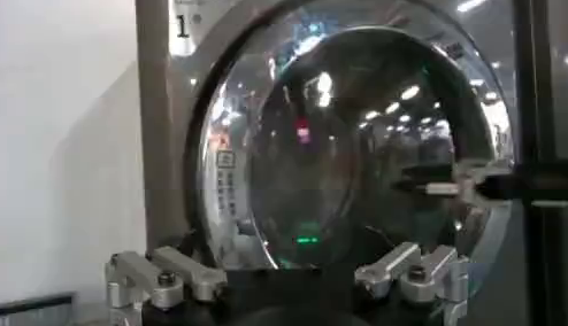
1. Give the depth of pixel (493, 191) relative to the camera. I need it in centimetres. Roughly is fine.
Maybe 39 centimetres.
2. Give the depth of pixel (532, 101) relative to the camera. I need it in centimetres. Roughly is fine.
Maybe 74 centimetres.
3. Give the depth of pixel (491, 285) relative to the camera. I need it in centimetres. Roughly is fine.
Maybe 71 centimetres.
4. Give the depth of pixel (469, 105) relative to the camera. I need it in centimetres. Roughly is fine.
Maybe 64 centimetres.
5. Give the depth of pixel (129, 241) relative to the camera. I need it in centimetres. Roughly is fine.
Maybe 118 centimetres.
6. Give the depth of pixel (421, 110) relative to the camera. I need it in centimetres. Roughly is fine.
Maybe 65 centimetres.
